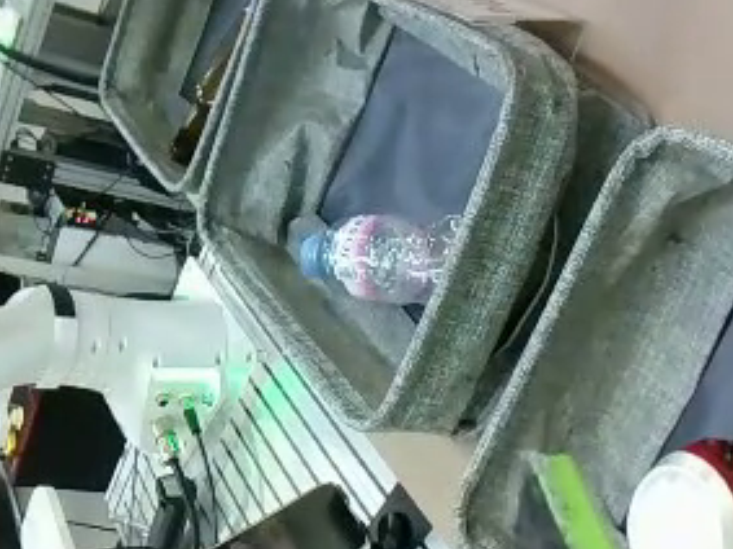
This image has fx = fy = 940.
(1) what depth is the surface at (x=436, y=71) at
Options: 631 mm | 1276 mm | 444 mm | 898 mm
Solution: 631 mm
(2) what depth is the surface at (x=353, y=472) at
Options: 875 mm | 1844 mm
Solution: 875 mm
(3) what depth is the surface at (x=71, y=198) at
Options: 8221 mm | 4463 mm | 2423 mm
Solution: 2423 mm
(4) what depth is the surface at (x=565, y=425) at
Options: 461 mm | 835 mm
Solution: 461 mm
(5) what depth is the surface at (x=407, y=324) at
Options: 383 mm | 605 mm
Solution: 605 mm
